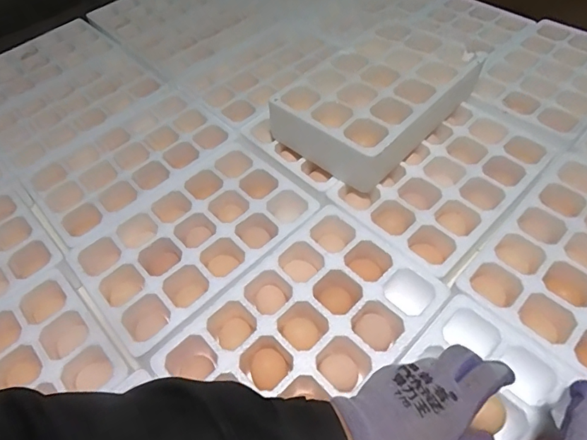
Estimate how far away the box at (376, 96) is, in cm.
64.6
